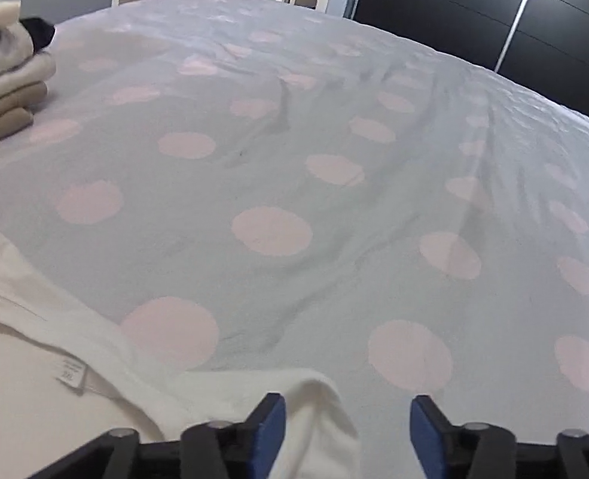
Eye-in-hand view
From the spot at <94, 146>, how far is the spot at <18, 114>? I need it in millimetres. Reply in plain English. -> Close to 138 millimetres.
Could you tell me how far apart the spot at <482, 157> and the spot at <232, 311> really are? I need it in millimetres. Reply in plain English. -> About 491 millimetres apart.
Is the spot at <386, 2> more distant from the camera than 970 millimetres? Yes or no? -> yes
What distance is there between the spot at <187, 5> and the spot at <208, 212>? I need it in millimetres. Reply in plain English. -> Somewhere around 973 millimetres.
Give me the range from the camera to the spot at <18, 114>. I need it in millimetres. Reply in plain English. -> Depth: 491 millimetres.
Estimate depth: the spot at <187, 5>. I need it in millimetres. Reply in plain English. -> The depth is 1124 millimetres.
